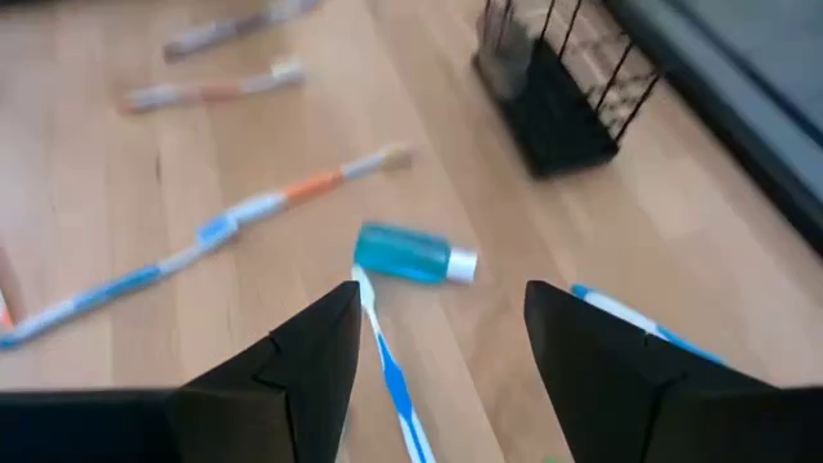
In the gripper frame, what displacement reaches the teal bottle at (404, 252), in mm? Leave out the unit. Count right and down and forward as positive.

-15, 70, 186

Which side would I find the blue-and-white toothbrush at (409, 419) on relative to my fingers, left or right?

left

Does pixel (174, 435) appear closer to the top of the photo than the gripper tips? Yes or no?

no

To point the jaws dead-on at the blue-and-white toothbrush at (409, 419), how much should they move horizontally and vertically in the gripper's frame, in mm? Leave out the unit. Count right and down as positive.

-11, 158

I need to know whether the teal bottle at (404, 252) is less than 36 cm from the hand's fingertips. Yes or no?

yes

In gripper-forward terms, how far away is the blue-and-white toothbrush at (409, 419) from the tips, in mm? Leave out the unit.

115

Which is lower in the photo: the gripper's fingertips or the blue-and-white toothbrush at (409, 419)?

the blue-and-white toothbrush at (409, 419)

